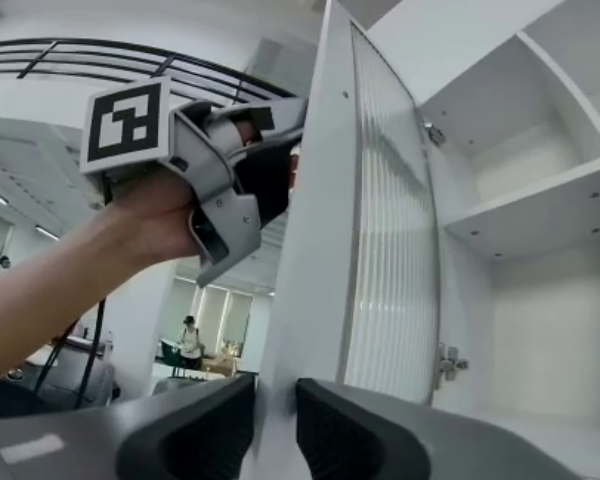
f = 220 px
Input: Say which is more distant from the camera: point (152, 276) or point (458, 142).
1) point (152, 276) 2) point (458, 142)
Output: 1) point (152, 276)
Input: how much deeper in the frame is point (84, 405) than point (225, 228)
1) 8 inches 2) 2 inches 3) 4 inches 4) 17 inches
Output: 1) 8 inches
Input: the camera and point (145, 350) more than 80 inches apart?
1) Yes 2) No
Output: 2) No
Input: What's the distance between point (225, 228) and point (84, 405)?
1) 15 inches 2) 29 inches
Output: 2) 29 inches
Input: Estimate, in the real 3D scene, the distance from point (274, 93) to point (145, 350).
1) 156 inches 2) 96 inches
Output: 2) 96 inches
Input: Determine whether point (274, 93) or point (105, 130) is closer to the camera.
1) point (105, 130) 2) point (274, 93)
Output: 1) point (105, 130)
